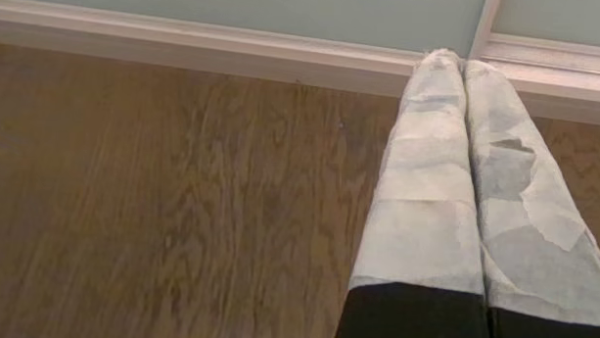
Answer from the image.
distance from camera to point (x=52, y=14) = 761 millimeters
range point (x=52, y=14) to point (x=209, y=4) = 203 millimeters
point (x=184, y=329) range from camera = 687 millimeters
